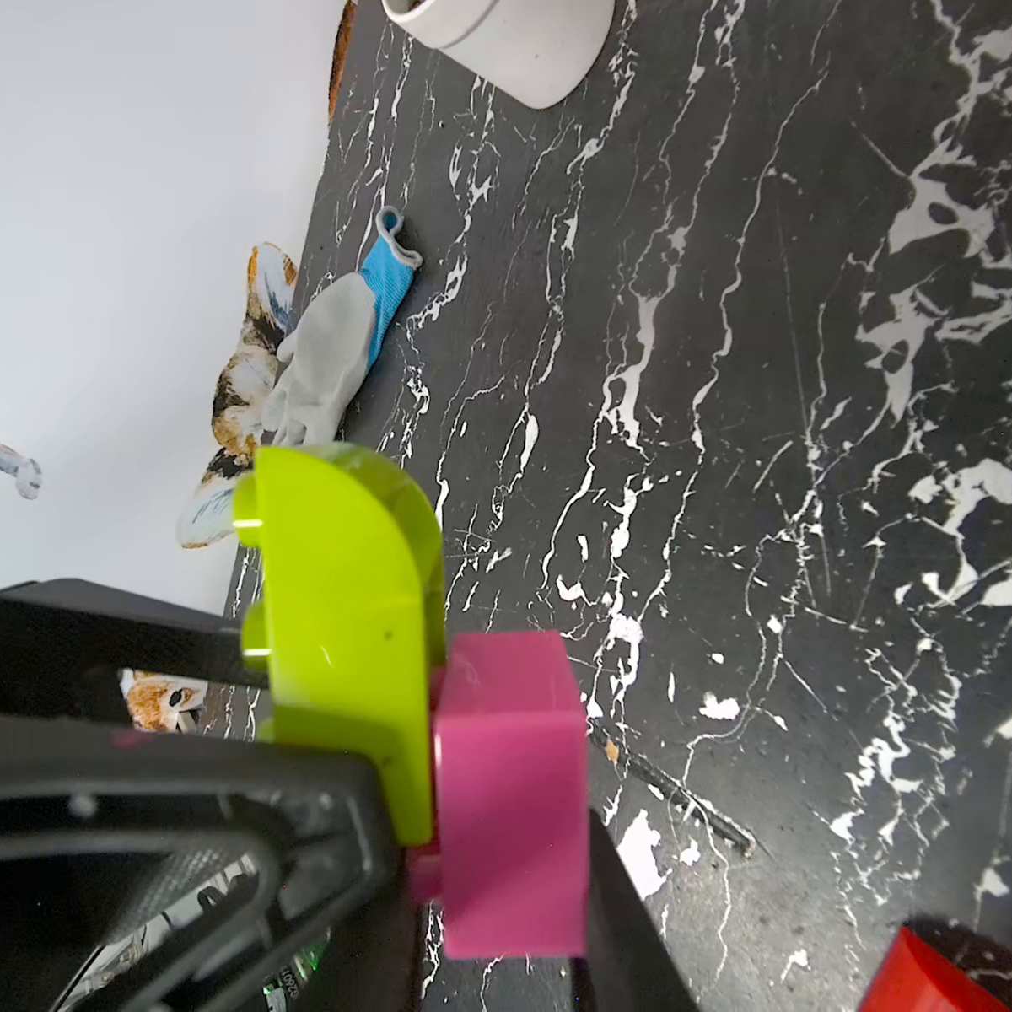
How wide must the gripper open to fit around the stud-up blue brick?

I can't see the stud-up blue brick here.

